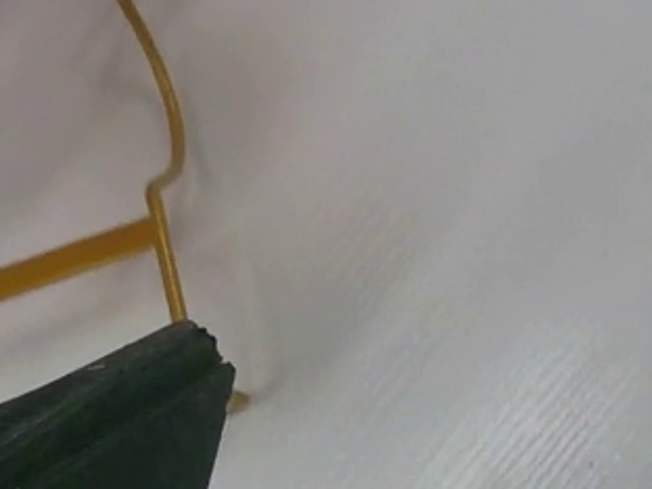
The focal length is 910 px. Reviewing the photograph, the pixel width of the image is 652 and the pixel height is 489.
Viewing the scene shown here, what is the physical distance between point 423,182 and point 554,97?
5.9 centimetres

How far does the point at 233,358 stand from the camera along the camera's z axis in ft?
1.106

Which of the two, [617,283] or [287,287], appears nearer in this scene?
[617,283]

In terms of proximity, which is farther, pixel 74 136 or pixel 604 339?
pixel 74 136

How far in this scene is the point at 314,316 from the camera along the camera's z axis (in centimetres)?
33.2

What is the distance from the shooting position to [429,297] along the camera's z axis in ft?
1.053

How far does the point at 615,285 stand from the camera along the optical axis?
0.301 m

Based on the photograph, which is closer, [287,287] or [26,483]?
[26,483]

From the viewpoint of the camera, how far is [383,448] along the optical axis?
0.309m

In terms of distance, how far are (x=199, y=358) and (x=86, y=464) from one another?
36mm

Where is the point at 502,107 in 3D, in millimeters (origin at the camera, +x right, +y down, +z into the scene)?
(67, -52, 337)

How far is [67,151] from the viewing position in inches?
15.31

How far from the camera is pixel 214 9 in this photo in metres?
0.392

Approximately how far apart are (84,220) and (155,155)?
1.43 inches

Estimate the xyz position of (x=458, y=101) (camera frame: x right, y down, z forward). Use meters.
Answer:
(0.051, -0.055, 0.343)

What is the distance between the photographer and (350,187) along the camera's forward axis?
0.345m

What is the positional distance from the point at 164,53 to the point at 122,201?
6.6 centimetres

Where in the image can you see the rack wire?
(141, 38)
